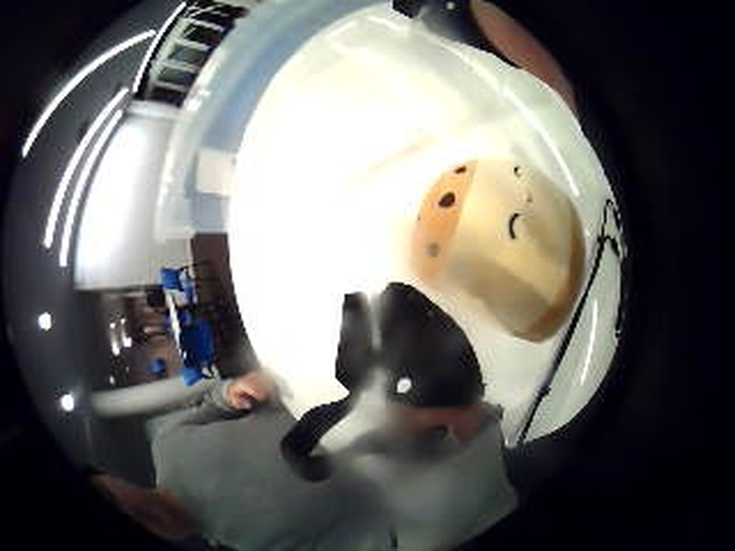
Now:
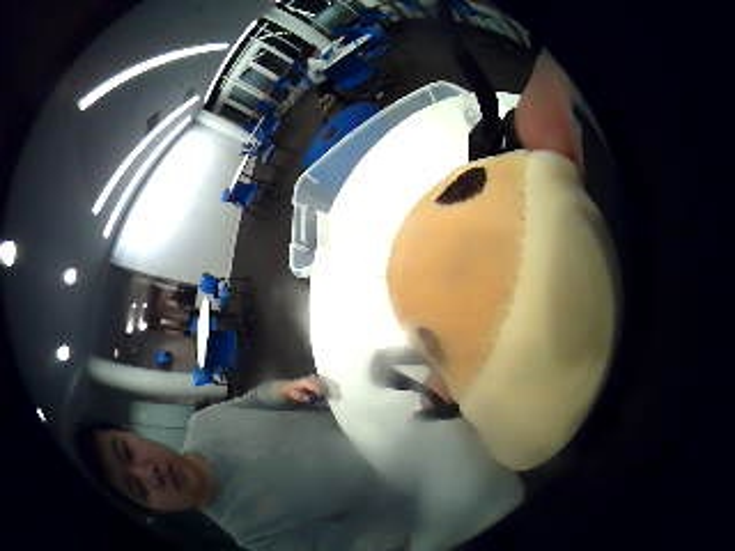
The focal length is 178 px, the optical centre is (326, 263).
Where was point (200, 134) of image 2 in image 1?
[133, 125]
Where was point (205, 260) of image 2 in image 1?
[163, 255]
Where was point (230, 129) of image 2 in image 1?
[163, 111]
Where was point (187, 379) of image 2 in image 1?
[181, 382]
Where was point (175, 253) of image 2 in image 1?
[132, 257]
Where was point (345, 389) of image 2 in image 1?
[293, 384]
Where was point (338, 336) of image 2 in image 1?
[266, 316]
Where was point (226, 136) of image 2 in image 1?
[159, 119]
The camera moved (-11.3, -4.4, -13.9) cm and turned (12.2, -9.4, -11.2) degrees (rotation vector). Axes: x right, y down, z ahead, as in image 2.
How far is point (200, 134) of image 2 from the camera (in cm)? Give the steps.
In image 1: (133, 125)
Lens distortion: too large to triangulate
Depth ≈ 377.5 cm
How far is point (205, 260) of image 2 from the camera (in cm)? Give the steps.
In image 1: (163, 255)
Lens distortion: too large to triangulate
Depth ≈ 350.0 cm
